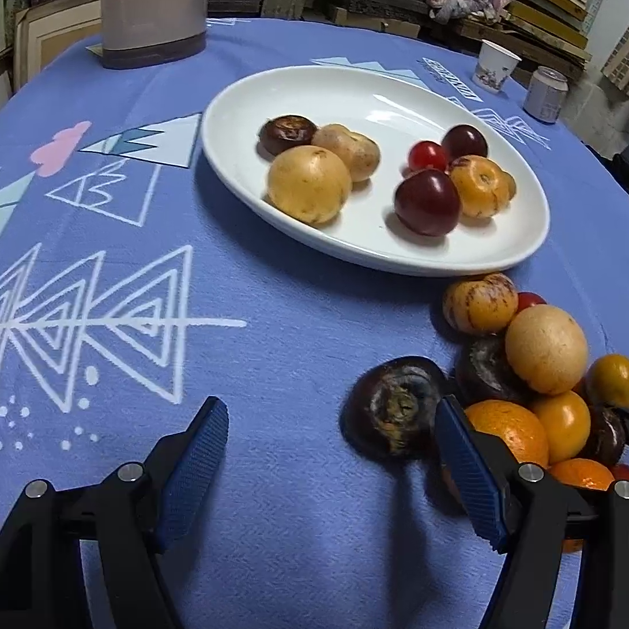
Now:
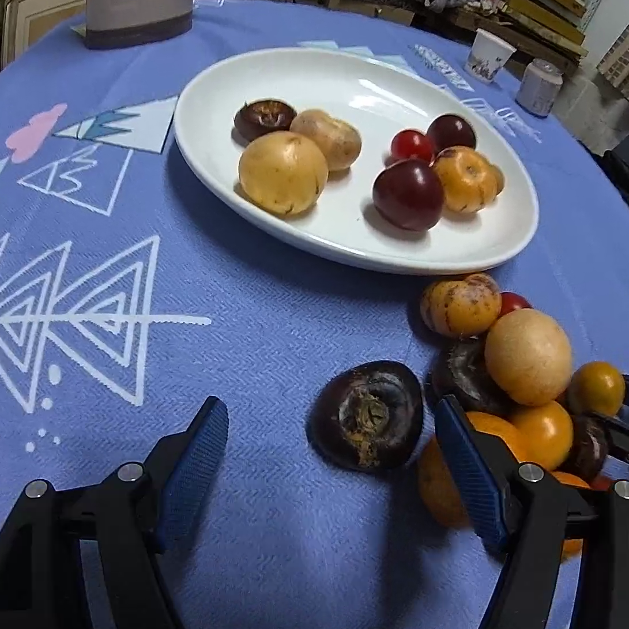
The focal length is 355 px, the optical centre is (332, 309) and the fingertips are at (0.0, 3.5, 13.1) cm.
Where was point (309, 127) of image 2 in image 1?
[331, 140]
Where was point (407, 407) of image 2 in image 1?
[434, 398]
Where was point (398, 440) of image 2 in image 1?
[428, 429]
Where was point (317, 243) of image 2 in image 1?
[345, 247]
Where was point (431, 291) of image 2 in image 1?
[453, 291]
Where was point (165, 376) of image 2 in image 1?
[203, 375]
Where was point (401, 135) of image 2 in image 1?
[417, 147]
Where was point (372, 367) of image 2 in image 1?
[401, 362]
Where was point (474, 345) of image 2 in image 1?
[494, 341]
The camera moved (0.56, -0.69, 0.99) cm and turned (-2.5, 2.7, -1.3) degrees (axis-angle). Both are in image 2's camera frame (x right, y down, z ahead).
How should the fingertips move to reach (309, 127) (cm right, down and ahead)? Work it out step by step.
In image 1: (331, 140)
Lens distortion: too large to triangulate
Estimated depth ≈ 18.3 cm
Right of the camera ≈ -1.3 cm
Down from the camera ≈ -10.4 cm
Offset = (right, down, depth) - fingertips = (-1.3, -10.4, 18.3) - (0.0, 3.5, 13.1) = (-1.3, -13.9, 5.2) cm
If I closed now, would that point be between the fingertips? no
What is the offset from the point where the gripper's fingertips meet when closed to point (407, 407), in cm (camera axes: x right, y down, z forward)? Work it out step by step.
In image 1: (434, 398)
Lens distortion: small
Without the rotation = (434, 398) rotated by (2.5, -2.7, 1.3) degrees = (413, 383)
Parallax in y = 383 - 407 = -24 px
Pixels from centre = 383 - 309 = 74 px
Depth = (focal length × move down - pixels from centre × move ahead) / parallax = (355 × (-0.69) - 74 × 0.99) / (-24) = (-244.95 - 73.26) / (-24) = -318.21 / (-24) = 13.3 cm
Right of the camera ≈ 2.9 cm
Down from the camera ≈ 3.8 cm
Offset = (right, down, depth) - fingertips = (2.9, 3.8, 13.3) - (0.0, 3.5, 13.1) = (2.9, 0.3, 0.2) cm
If I closed now, would that point be between the fingertips? maybe
